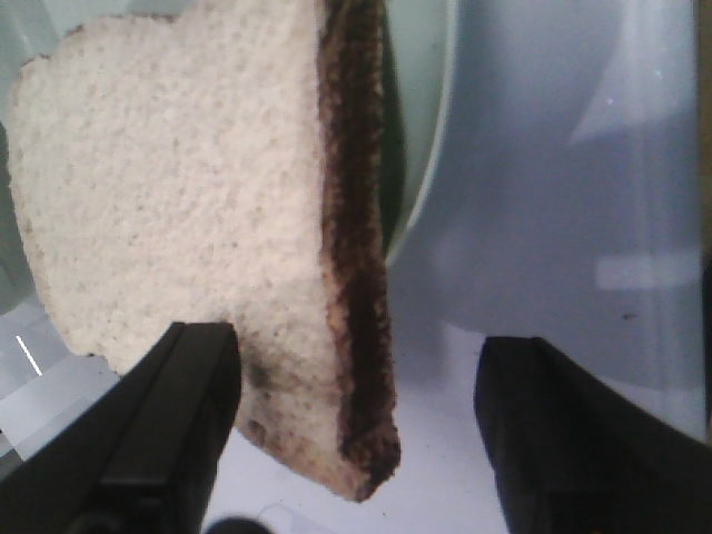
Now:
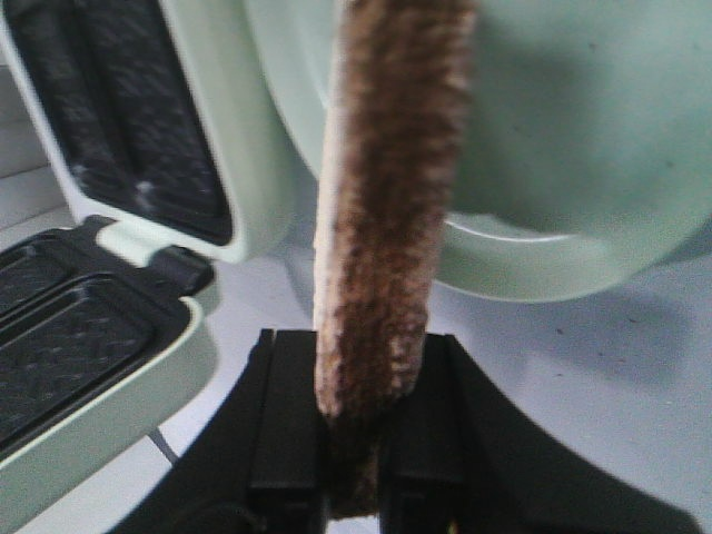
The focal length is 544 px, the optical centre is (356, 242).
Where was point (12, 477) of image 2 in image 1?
out of view
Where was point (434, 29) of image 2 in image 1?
moved
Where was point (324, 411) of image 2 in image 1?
moved
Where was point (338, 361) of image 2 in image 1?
moved
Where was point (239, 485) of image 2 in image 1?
on the gripper
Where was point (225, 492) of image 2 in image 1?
on the gripper
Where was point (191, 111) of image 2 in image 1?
out of view
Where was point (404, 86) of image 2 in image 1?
moved
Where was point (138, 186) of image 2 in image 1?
out of view
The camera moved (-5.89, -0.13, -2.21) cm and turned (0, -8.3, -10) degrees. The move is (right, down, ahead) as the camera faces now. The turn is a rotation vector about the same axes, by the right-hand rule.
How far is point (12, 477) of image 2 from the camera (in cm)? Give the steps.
Same point in image 1: out of view, so can't triangulate
Depth by eye ≈ 19.0 cm
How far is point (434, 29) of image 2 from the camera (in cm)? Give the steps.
Same point in image 1: it moved, so can't triangulate
Depth by eye ≈ 6.8 cm
